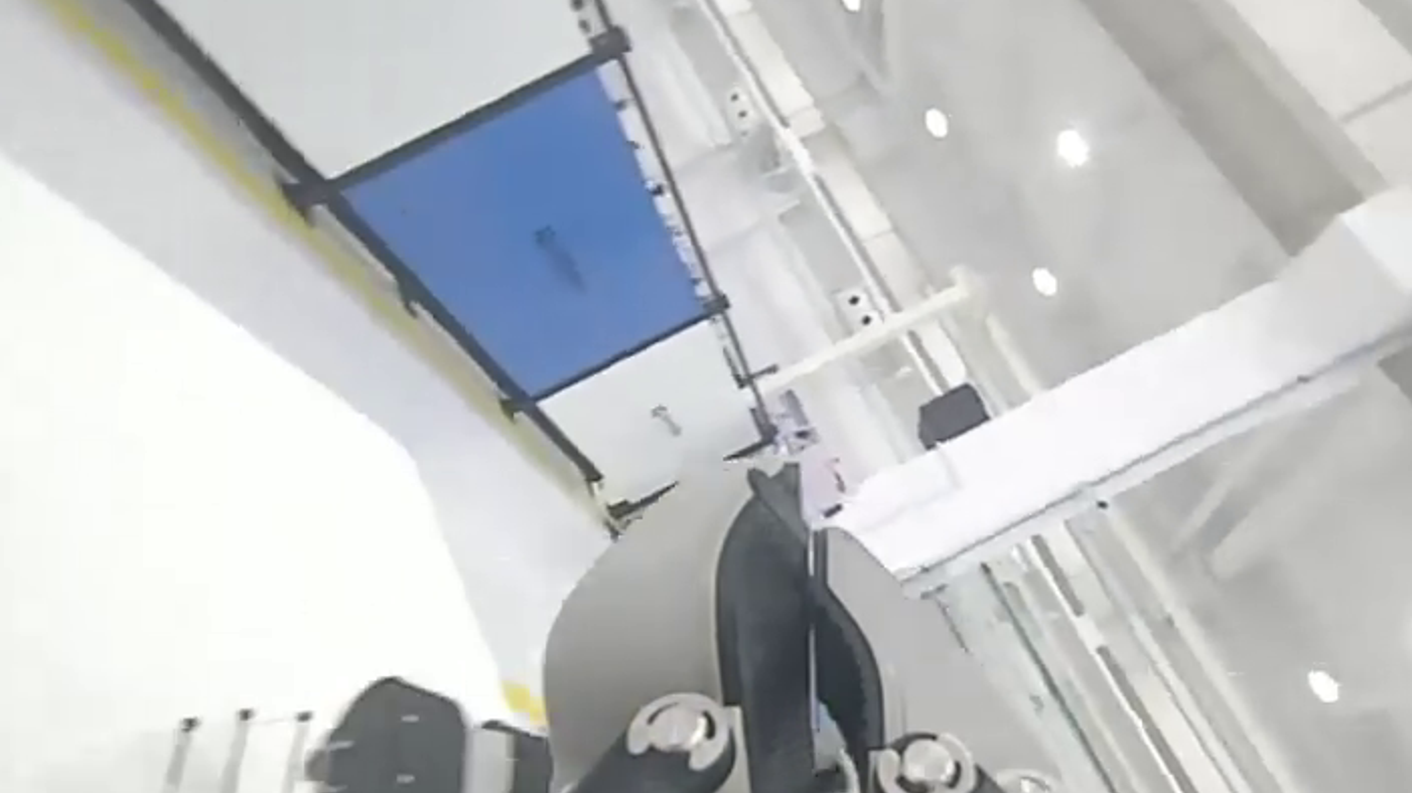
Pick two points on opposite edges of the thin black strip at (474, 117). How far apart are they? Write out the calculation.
Physical span ≈ 94.9 cm
Edge pixels: (338, 190), (626, 37)
Span in the image = sqrt((626 - 338)^2 + (190 - 37)^2) = 326 px
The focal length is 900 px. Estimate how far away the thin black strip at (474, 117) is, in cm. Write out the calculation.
Distance from the camera = focal length * physical span / span in the image = 900 * 94.9 / 326 = 262.0 cm
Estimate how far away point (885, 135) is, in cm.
545.8
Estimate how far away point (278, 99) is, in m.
2.34
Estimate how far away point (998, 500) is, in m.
3.29
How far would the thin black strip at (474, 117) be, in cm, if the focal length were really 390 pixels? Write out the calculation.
Distance from the camera = focal length * physical span / span in the image = 390 * 94.9 / 326 = 113.5 cm
